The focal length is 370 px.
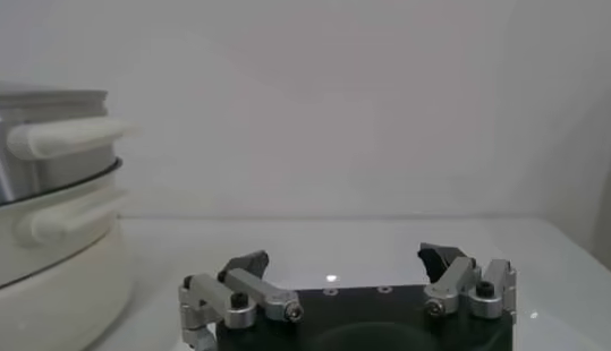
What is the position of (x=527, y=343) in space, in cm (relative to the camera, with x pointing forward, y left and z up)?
(28.5, -17.5, -13.3)

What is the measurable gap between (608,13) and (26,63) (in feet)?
2.919

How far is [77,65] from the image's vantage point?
0.625m

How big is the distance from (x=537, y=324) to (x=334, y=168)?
360 mm

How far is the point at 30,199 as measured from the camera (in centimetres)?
27.5

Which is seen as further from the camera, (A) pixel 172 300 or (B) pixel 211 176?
(B) pixel 211 176

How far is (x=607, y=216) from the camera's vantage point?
0.548 meters

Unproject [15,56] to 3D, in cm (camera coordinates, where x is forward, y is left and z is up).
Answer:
(64.1, 48.5, 20.0)

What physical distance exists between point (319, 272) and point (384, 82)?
0.955ft

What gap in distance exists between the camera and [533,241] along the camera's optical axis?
0.487 m

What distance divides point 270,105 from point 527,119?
0.387 metres

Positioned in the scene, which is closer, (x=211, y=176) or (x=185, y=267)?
(x=185, y=267)

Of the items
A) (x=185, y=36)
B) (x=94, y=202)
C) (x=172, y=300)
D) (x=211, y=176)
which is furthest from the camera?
(x=211, y=176)

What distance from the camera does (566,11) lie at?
479mm

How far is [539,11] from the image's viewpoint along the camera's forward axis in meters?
0.485

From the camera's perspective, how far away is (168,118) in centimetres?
62.4

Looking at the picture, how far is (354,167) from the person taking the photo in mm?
594

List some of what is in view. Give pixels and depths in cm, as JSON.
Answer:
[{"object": "steamer", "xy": [27, 146], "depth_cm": 25.7}]
